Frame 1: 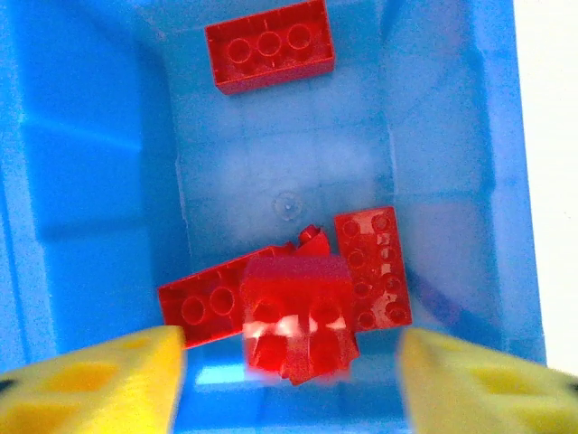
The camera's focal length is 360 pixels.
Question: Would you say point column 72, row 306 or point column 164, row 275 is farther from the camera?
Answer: Point column 164, row 275

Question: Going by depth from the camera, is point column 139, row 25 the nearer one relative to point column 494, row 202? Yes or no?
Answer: No

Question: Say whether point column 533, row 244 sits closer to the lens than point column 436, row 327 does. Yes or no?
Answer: Yes

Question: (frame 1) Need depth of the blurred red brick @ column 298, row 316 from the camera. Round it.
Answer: Around 11cm

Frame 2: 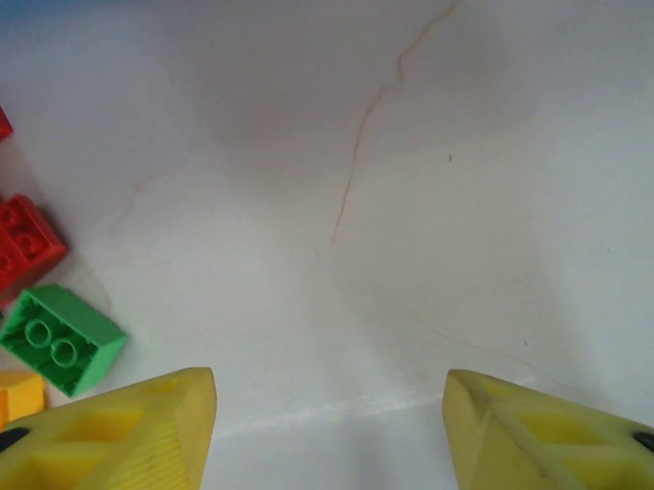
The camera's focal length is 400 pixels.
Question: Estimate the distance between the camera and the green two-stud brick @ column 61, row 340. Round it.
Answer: Around 19cm

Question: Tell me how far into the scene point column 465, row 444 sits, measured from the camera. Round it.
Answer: Around 8cm

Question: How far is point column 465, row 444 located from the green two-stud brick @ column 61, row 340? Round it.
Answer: Around 19cm

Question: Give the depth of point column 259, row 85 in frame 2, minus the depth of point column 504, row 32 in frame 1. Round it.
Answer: 10cm

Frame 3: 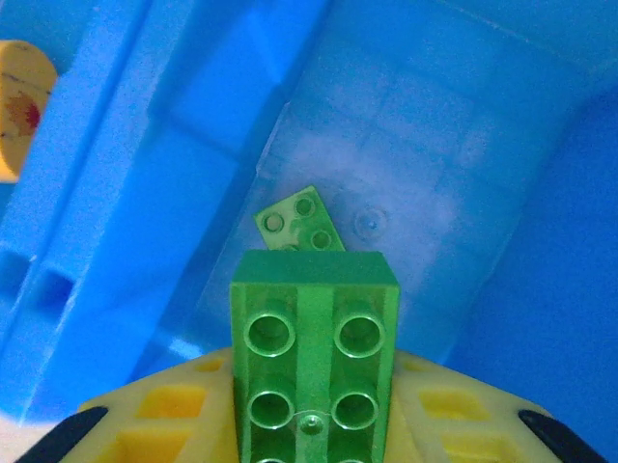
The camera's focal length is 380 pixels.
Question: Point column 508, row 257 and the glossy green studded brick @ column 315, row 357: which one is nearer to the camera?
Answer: The glossy green studded brick @ column 315, row 357

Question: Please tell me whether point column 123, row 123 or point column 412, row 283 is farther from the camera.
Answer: Point column 412, row 283

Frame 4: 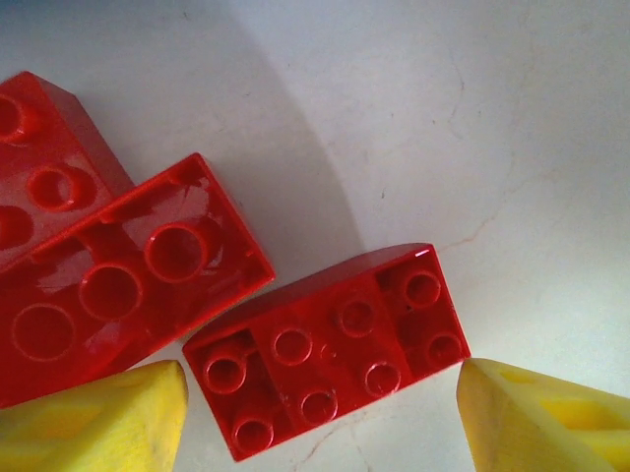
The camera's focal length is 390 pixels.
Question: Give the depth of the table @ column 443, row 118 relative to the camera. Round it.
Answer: Around 11cm

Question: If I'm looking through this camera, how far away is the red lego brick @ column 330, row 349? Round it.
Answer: Around 9cm

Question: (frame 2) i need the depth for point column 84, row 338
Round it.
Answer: Around 19cm

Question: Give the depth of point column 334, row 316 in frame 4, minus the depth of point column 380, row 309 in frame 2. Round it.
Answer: -10cm

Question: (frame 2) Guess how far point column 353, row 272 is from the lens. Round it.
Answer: Around 19cm

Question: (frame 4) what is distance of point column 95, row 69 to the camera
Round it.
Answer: Around 10cm

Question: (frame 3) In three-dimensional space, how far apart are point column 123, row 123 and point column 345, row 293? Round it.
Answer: Around 6cm

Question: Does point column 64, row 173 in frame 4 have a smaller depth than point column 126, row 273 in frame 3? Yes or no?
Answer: Yes

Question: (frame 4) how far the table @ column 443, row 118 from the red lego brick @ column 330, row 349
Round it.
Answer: Around 7cm

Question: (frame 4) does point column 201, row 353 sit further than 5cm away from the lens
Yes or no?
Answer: Yes

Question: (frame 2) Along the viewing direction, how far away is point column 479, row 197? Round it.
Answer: Around 18cm

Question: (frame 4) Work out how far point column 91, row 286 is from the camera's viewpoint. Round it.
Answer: Around 8cm

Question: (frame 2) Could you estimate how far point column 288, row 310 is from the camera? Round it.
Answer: Around 19cm

